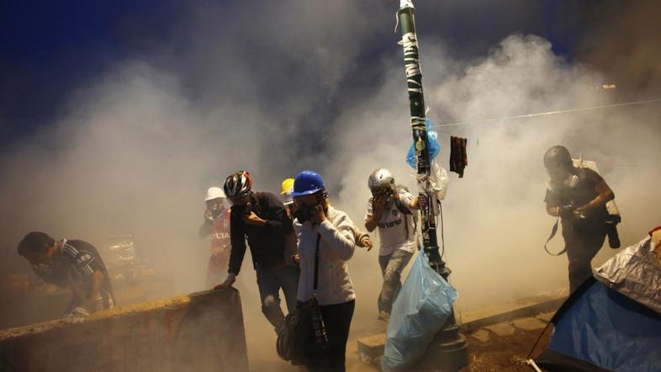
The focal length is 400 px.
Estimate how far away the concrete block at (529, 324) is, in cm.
442.4
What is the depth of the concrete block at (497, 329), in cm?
436.7
